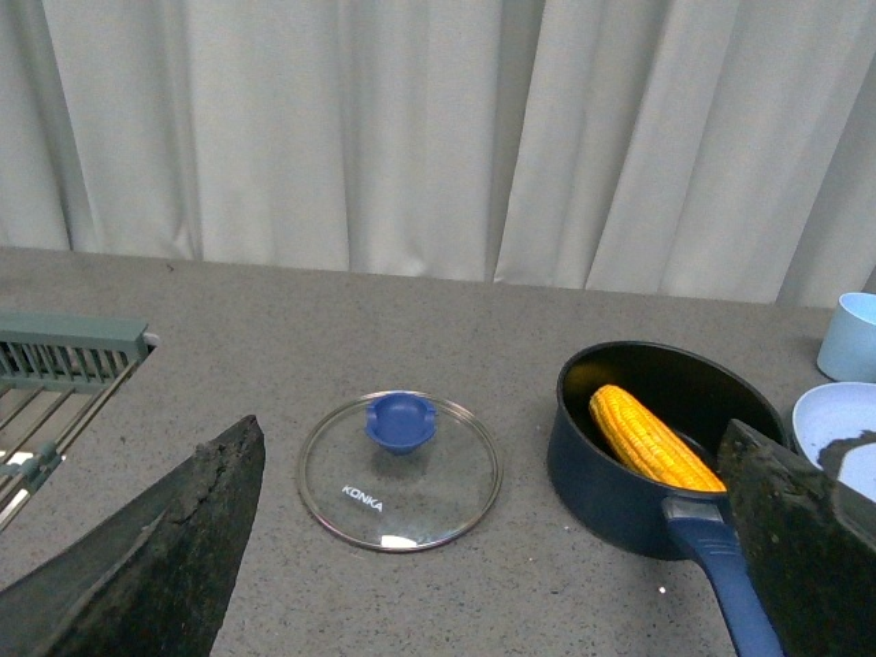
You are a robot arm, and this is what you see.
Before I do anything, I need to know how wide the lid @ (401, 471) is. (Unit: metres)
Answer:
0.169 metres
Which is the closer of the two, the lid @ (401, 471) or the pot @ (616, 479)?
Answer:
the pot
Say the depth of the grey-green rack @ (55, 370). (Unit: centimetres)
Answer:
62.8 centimetres
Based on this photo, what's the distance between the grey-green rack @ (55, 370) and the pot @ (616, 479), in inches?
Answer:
24.5 inches
